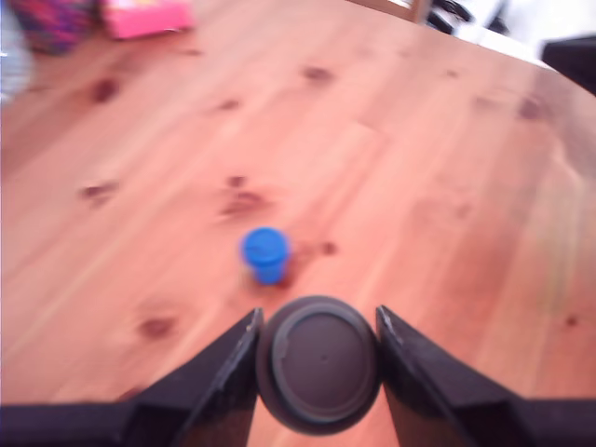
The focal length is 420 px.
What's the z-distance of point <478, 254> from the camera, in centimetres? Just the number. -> 35.1
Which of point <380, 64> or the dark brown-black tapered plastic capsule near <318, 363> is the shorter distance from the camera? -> dark brown-black tapered plastic capsule near <318, 363>
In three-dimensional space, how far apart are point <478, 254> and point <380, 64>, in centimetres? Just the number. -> 25.6
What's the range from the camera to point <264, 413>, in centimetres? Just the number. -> 28.0
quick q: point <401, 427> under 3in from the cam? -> no
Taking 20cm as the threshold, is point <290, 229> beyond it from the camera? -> yes
